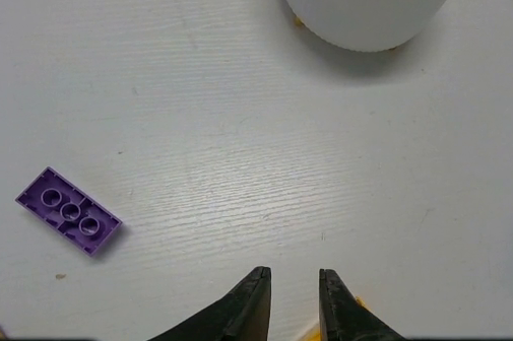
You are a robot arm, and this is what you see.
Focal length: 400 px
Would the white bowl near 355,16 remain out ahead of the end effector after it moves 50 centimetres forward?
nope

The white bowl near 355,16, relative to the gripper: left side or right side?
right

